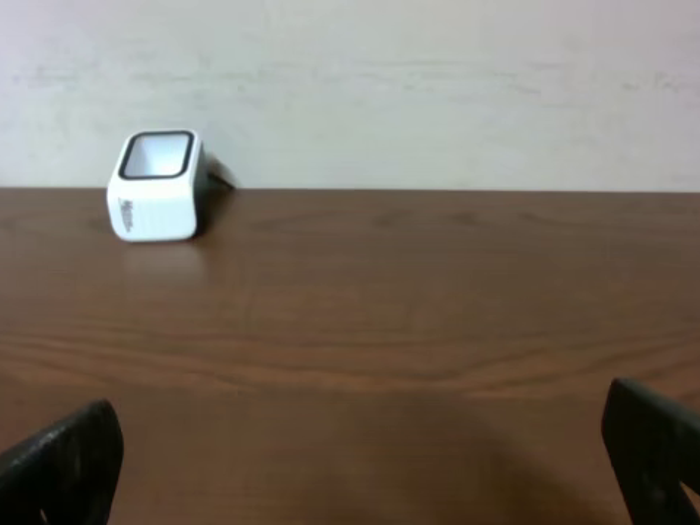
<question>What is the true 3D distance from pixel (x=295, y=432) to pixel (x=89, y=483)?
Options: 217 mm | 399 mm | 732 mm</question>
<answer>217 mm</answer>
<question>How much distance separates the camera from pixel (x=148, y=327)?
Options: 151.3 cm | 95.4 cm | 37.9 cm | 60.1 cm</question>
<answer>37.9 cm</answer>
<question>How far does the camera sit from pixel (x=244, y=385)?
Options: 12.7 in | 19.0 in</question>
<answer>12.7 in</answer>
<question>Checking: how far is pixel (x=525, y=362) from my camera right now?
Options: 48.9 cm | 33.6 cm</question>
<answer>33.6 cm</answer>
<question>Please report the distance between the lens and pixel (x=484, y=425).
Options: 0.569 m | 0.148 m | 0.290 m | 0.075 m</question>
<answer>0.290 m</answer>
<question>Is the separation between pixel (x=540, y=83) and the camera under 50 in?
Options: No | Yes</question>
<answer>Yes</answer>
